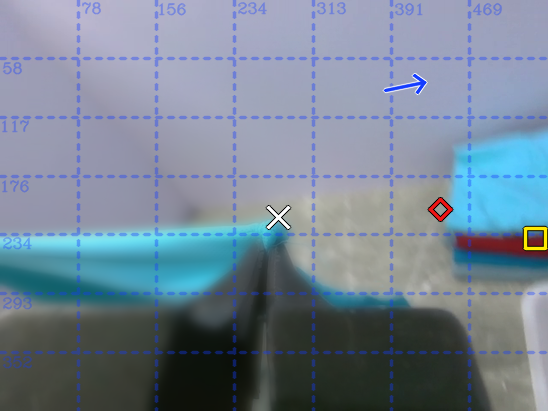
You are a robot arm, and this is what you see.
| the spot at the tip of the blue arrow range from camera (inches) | 23.8 |
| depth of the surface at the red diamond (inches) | 27.8 |
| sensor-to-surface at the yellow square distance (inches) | 19.7 |
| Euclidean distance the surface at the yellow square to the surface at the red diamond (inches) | 8.5 |
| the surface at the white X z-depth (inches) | 36.8 |
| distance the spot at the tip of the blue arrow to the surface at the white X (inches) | 19.5 |
